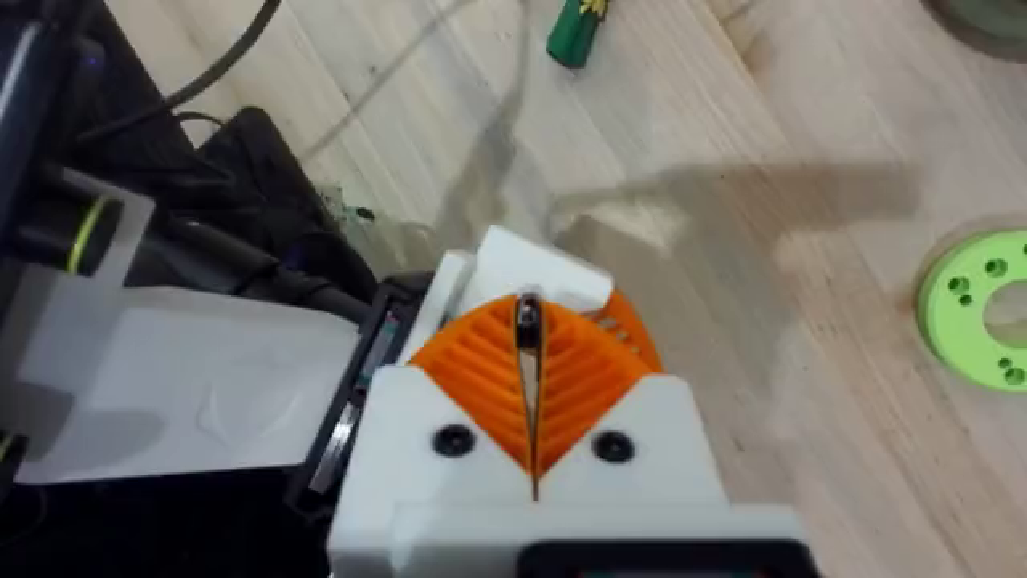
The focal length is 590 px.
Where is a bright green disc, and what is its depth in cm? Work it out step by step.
Pixel: (982, 265)
Edges: (972, 238), (972, 381)
Size in the image = 381 - 238 = 143 px
Real size ≈ 7.9 cm
Depth = focal length × real size / size in the image = 590 × 7.9 / 143 = 32.6 cm
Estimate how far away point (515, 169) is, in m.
0.392
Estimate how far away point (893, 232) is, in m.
0.339
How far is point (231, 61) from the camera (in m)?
0.300
